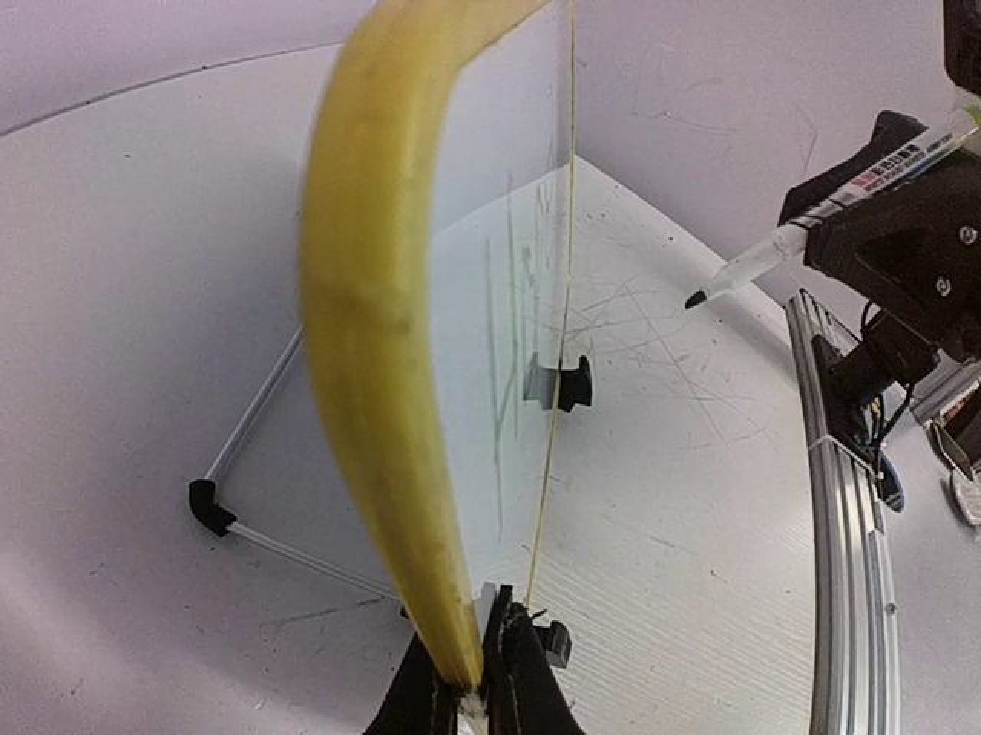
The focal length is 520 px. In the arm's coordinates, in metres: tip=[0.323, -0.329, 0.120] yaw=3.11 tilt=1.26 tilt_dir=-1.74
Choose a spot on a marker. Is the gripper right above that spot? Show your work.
Marker: pixel (877, 175)
Going straight down, the gripper lands at: (359, 692)
Offset right in the image ≈ 0.091 m
Offset up in the image ≈ 0.097 m
Image right, in the arm's axes = (cos(yaw), sin(yaw)) = (cos(3.11), sin(3.11)) = (-1.000, 0.032)
Image up, in the arm's axes = (-sin(yaw), cos(yaw)) = (-0.032, -1.000)
Move = offset right * image right + offset up * image up = 0.091 * (-1.000, 0.032) + 0.097 * (-0.032, -1.000) = (-0.094, -0.094) m
Goal = tip + move = (0.323, -0.329) + (-0.094, -0.094) = (0.229, -0.423) m
Distance to move = sqrt((-0.094)^2 + (-0.094)^2) = 0.133 m
Lined up (within 0.02 m)? 0.133 >= 0.02, so no
